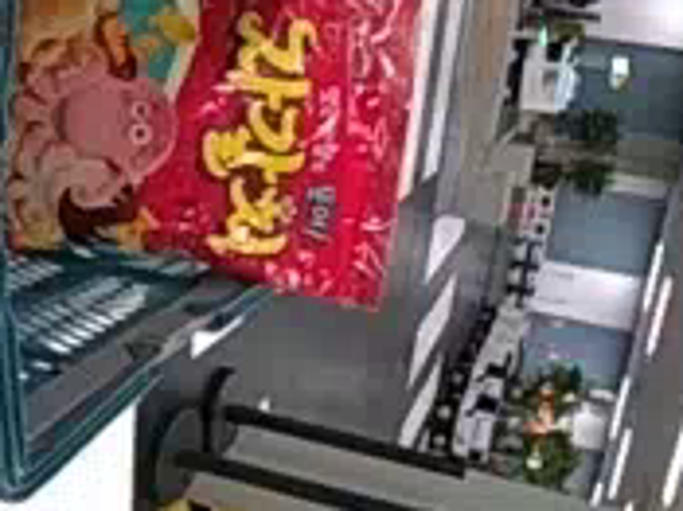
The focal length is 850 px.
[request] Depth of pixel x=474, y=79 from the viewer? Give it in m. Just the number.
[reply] 6.81
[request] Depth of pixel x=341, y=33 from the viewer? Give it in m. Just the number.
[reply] 0.44
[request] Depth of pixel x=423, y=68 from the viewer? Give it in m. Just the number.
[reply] 5.22
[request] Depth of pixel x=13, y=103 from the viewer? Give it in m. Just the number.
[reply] 0.42
